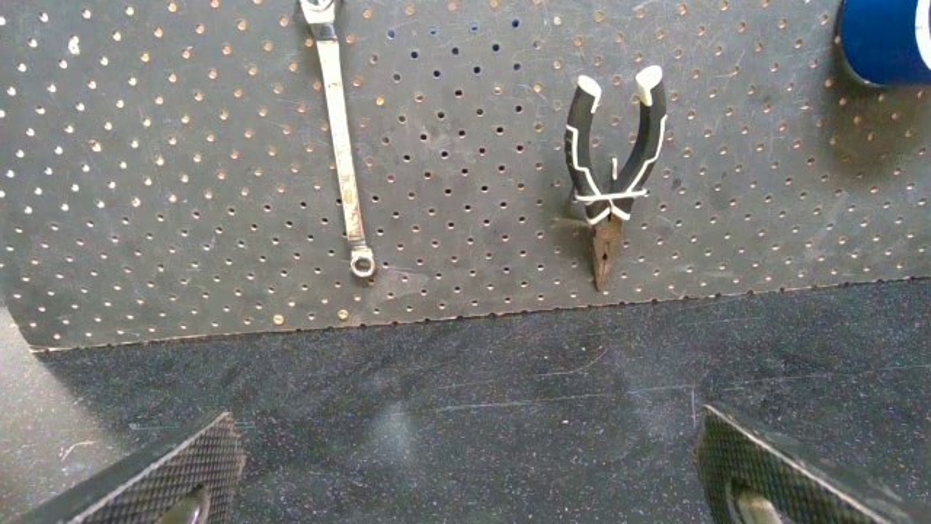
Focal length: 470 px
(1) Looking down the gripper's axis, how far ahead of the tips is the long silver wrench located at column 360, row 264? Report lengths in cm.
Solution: 24.5 centimetres forward.
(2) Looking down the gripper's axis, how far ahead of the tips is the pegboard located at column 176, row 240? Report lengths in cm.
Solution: 23.4 centimetres forward.
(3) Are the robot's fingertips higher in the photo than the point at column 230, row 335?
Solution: No.
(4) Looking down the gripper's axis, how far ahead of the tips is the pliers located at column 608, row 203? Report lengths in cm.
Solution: 22.5 centimetres forward.
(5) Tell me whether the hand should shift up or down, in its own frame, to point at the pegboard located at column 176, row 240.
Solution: To aim directly at the pegboard located at column 176, row 240, the end effector must shift, in its own frame, down.
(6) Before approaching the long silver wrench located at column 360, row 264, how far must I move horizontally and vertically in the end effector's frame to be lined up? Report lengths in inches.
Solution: Shift 3.5 inches to the left and 3.4 inches down.
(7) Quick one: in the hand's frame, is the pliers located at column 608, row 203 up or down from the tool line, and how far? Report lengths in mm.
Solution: For the arm to point straight at the pliers located at column 608, row 203, its up/down shift in the gripper's own frame is 27 millimetres down.
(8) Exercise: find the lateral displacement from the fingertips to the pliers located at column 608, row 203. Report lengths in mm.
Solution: 84 millimetres to the right, more or less.
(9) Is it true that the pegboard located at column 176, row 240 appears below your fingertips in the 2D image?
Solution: No.
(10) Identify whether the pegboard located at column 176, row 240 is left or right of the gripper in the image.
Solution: My answer: left.
